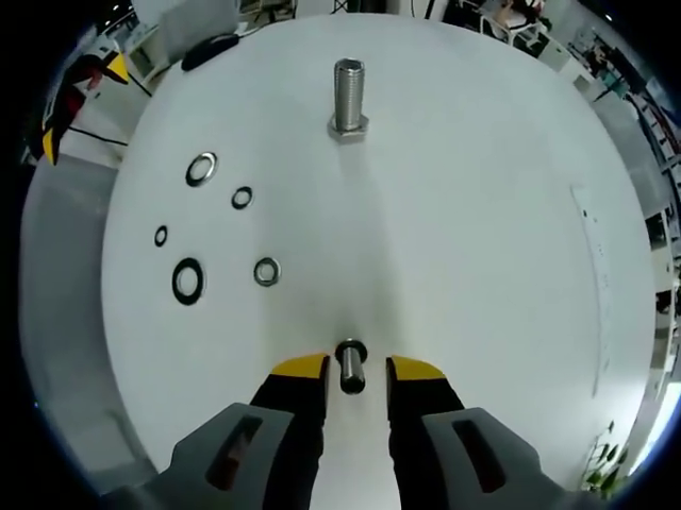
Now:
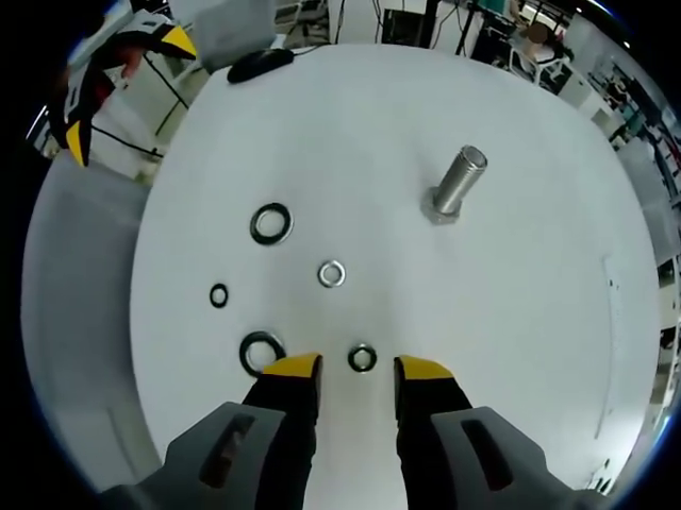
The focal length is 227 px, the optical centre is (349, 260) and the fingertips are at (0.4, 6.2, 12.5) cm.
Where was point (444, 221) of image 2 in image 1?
[349, 139]
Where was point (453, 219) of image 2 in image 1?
[360, 135]
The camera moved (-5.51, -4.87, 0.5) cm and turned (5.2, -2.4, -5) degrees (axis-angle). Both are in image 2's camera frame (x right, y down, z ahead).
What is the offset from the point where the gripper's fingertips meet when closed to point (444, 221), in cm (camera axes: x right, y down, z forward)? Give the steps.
Match in image 1: (349, 139)
Lens distortion: too large to triangulate
Estimated depth: about 15.7 cm
Right of the camera: about 7.1 cm
Down from the camera: about -2.9 cm
Offset = (right, down, depth) - fingertips = (7.1, -2.9, 15.7) - (0.4, 6.2, 12.5) = (6.7, -9.1, 3.2) cm
Would closing now pinch that exact spot? no
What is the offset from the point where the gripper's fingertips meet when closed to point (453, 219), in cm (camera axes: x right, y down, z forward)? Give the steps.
Match in image 1: (360, 135)
Lens distortion: too large to triangulate
Estimated depth: about 15.4 cm
Right of the camera: about 7.8 cm
Down from the camera: about -3.0 cm
Offset = (right, down, depth) - fingertips = (7.8, -3.0, 15.4) - (0.4, 6.2, 12.5) = (7.4, -9.2, 2.9) cm
Would closing now pinch that exact spot? no
